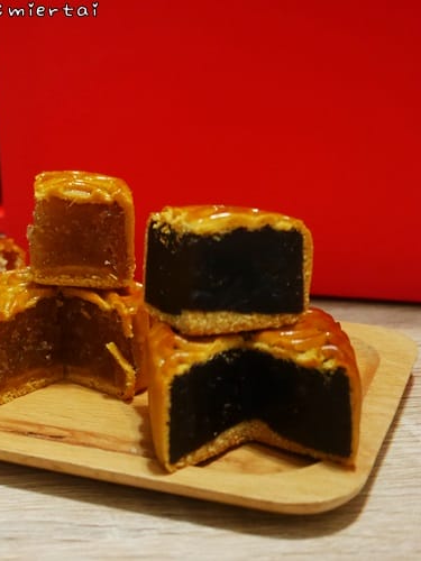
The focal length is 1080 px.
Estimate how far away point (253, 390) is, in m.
0.348
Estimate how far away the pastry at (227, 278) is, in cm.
37.9
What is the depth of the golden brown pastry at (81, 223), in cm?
43.0
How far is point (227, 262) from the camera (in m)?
0.361
